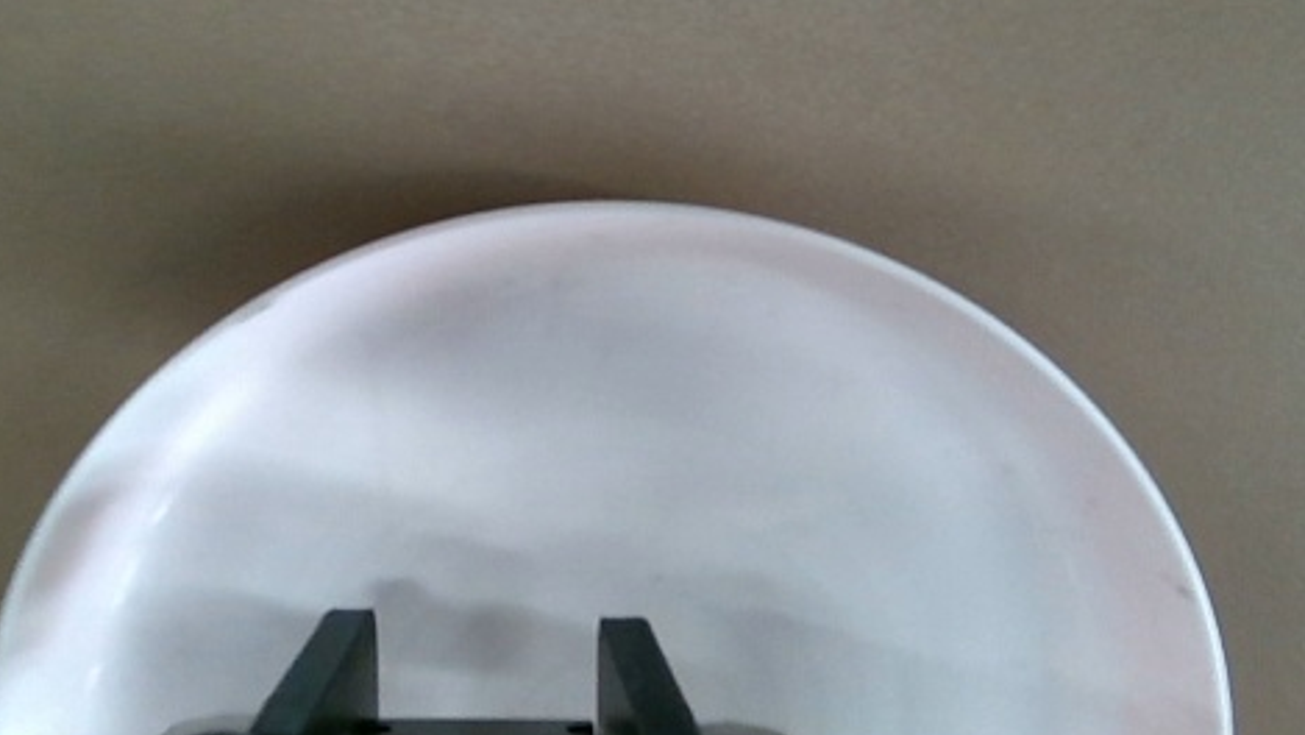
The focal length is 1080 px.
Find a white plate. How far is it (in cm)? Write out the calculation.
Position in the image: (507, 427)
Edges: (83, 457), (1208, 609)
Span in the image = √((1208 - 83)² + (609 - 457)²) = 1135 px
Real span ≈ 15.9 cm
Distance = focal length × real span / span in the image = 1080 × 15.9 / 1135 = 15.1 cm
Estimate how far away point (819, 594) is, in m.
0.17
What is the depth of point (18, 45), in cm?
15.2
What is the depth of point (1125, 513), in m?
0.15
